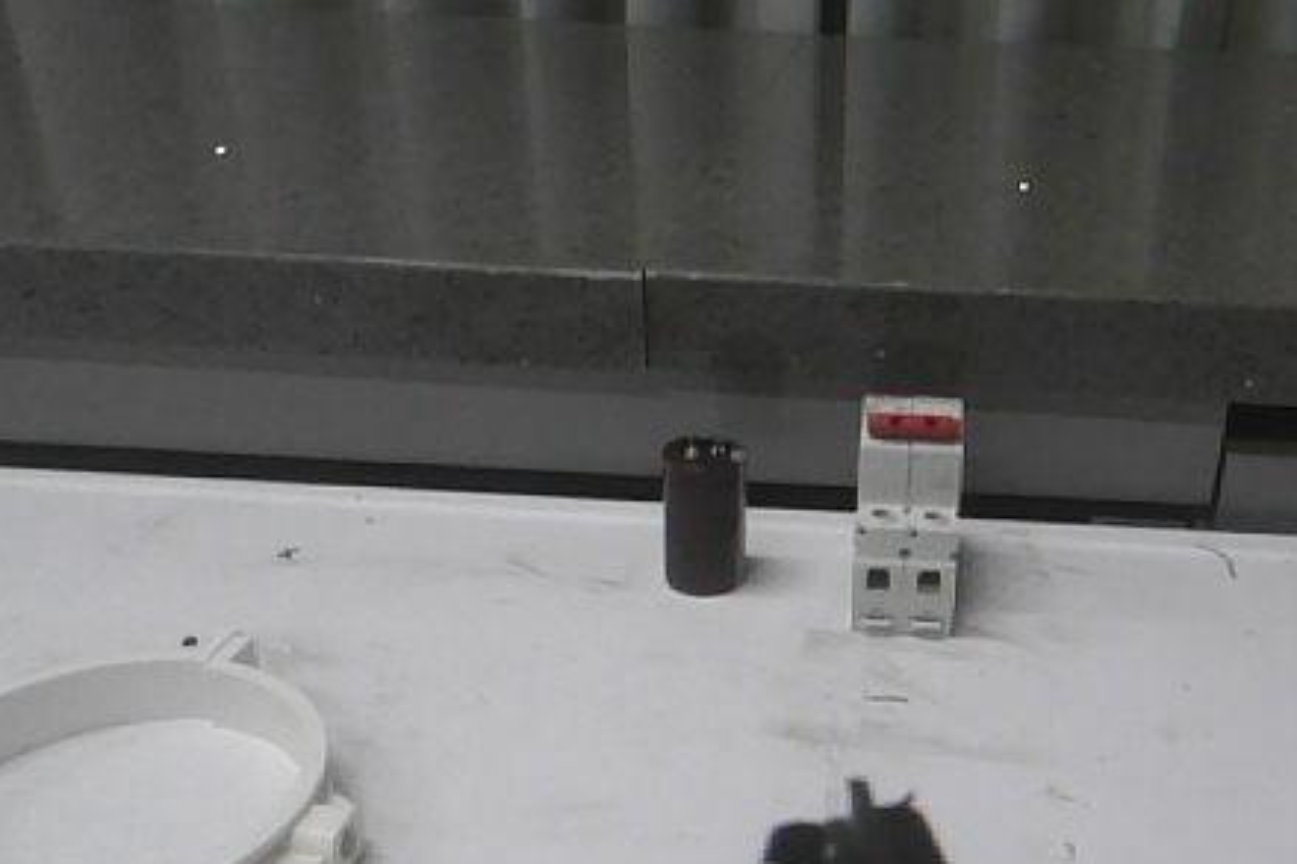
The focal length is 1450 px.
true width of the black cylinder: 28 millimetres.
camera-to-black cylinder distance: 508 millimetres.
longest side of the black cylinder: 57 millimetres.
